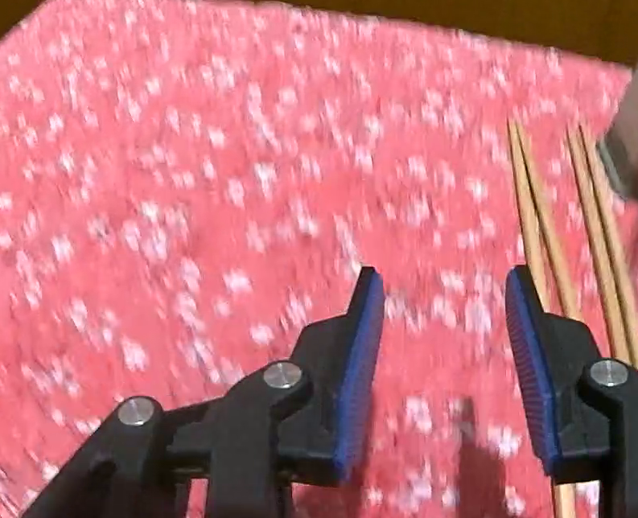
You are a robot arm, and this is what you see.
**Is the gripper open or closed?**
It is open.

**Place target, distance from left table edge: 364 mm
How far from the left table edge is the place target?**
The place target is 364 mm from the left table edge.

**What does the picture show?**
A black gripper with blue pads is held over a pinkish-red surface with a white pattern, with thin wooden sticks on the right.

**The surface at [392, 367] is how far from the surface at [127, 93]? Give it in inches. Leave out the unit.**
9.1

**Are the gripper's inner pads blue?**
Yes, the inner pads are blue.

